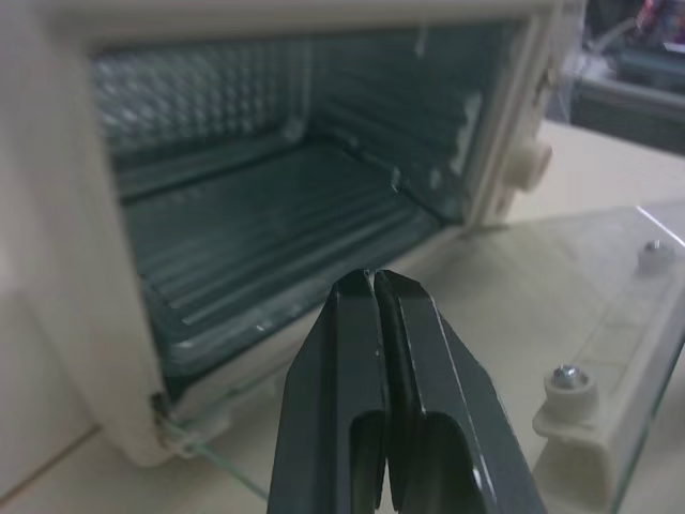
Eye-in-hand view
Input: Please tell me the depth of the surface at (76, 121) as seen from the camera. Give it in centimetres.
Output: I'd estimate 9.6 centimetres.
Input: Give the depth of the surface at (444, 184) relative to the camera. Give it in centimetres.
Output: The camera is 32.3 centimetres from the surface at (444, 184).
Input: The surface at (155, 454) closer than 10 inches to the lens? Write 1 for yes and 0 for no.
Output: 1
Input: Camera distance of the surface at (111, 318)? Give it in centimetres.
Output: Estimated at 12.7 centimetres.
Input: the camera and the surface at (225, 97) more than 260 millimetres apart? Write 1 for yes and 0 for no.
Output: 1
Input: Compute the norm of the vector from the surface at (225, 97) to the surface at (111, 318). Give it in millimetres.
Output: I'd say 267 millimetres.
